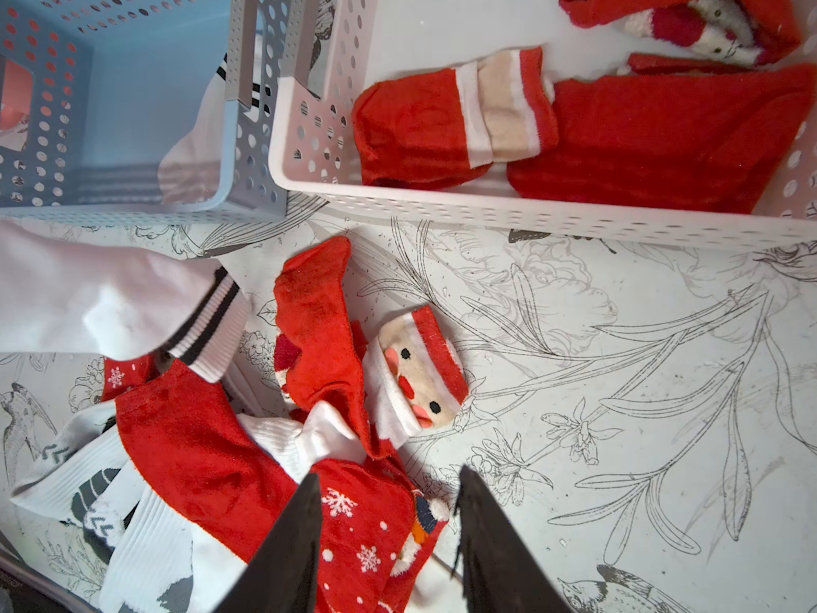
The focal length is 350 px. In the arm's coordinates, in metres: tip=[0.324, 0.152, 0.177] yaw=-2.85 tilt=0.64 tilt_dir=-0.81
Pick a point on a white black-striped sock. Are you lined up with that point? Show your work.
White black-striped sock: at (60, 296)
Going straight down, the gripper lands at: (463, 396)
Error right in the picture ≈ -0.182 m
Error up in the picture ≈ 0.056 m
Picture right, in the arm's axes = (cos(yaw), sin(yaw)) = (cos(-2.85), sin(-2.85)) = (-0.958, -0.287)
Picture up, in the arm's axes = (-sin(yaw), cos(yaw)) = (0.287, -0.958)
Move = error right * picture right + error up * picture up = -0.182 * (-0.958, -0.287) + 0.056 * (0.287, -0.958) = (0.190, -0.001) m
Goal = tip + move = (0.324, 0.152) + (0.190, -0.001) = (0.514, 0.151) m
Distance to move = sqrt(0.190^2 + (-0.001)^2) = 0.190 m
Lined up (within 0.02 m)? 0.190 >= 0.02, so no
